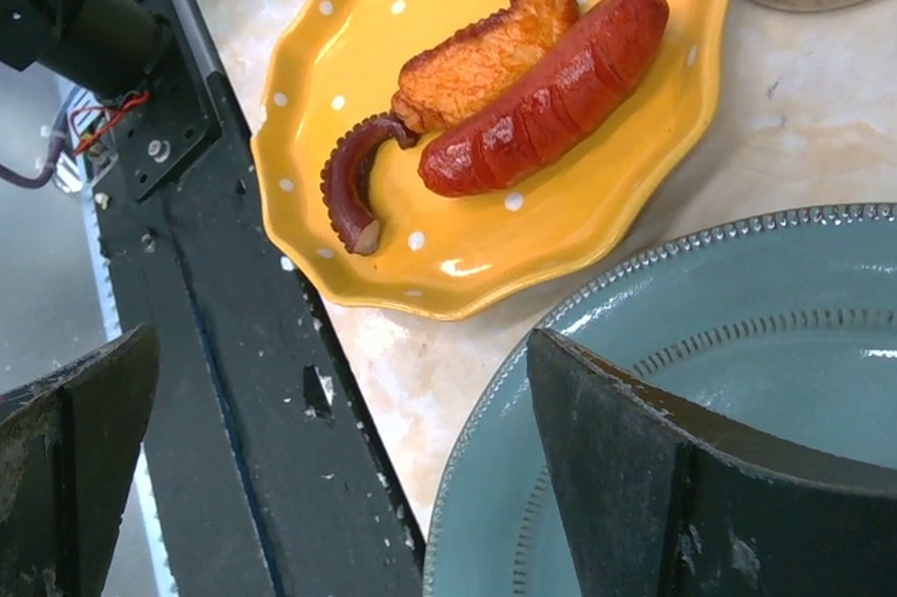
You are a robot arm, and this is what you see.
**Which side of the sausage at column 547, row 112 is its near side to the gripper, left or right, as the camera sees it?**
left

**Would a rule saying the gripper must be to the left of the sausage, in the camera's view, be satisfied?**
yes

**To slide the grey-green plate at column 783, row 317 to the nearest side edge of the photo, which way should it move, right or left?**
right

